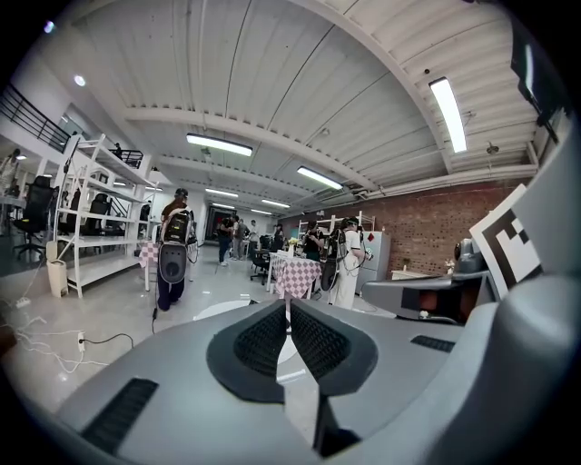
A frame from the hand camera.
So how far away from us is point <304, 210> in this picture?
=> 18.6ft
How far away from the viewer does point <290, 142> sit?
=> 7.5ft
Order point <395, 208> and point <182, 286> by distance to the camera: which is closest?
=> point <182, 286>
